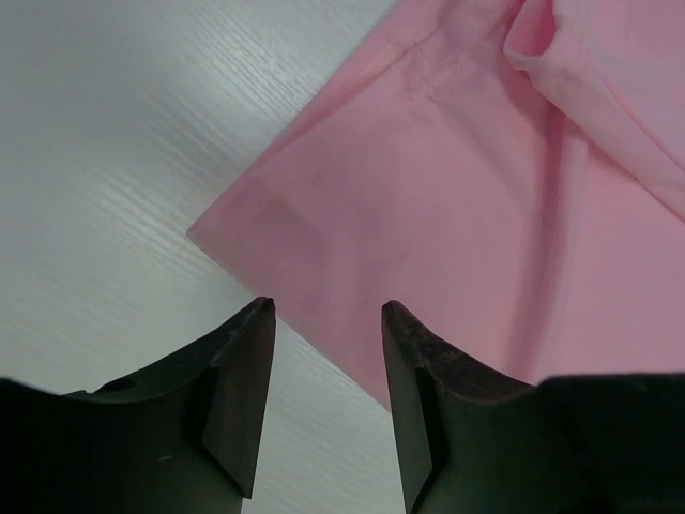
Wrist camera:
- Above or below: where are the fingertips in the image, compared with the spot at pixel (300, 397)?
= above
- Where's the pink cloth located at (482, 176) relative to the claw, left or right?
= right
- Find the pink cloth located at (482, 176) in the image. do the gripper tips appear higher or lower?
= lower
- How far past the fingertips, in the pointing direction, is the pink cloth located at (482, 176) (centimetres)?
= 7.6
